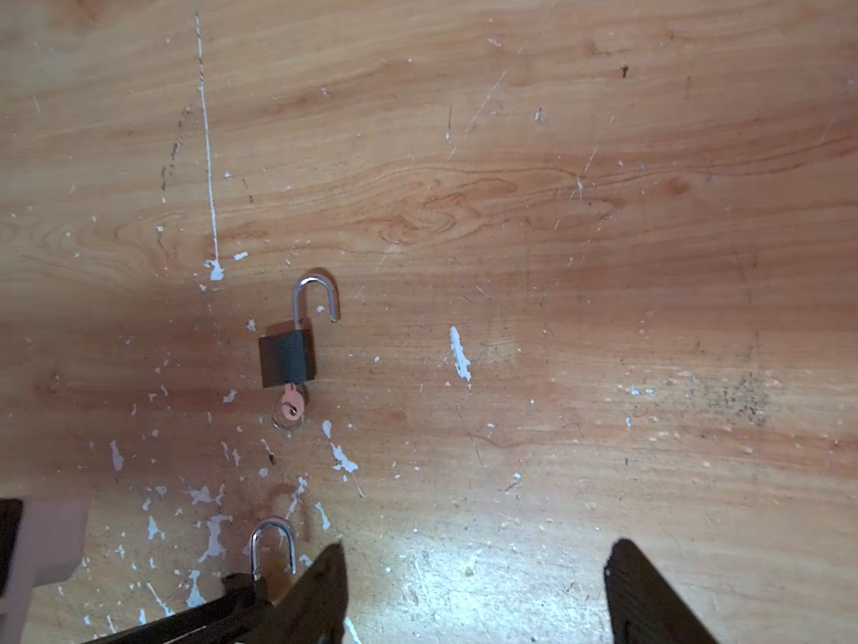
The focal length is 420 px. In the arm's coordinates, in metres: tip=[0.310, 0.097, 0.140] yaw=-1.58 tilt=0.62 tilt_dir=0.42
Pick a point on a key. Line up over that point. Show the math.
Key: at (288, 408)
Where the gripper would land: (547, 449)
Gap right in the picture ≈ -0.155 m
Gap up in the picture ≈ 0.016 m
Picture right, in the arm's axes = (cos(yaw), sin(yaw)) = (cos(-1.58), sin(-1.58)) = (-0.009, -1.000)
Picture up, in the arm's axes = (-sin(yaw), cos(yaw)) = (1.000, -0.009)
Move = gap right × picture right + gap up × picture up = -0.155 × (-0.009, -1.000) + 0.016 × (1.000, -0.009) = (0.017, 0.155) m
Target = tip + move = (0.310, 0.097) + (0.017, 0.155) = (0.327, 0.252) m
Length of the move = √(0.017² + 0.155²) = 0.156 m
Already lined up (within 0.02 m)? 0.156 ≥ 0.02, so no
